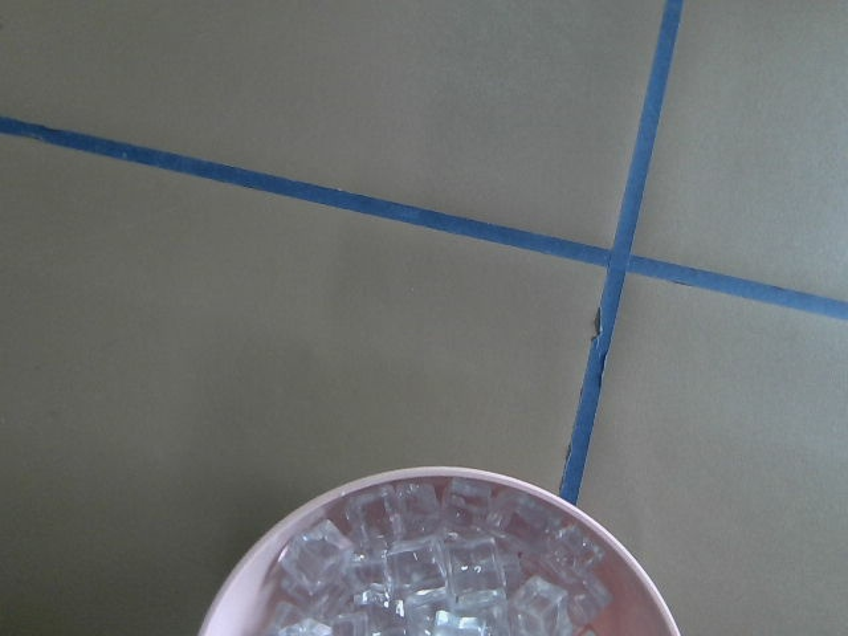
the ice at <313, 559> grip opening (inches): 1.4
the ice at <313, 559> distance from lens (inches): 11.0
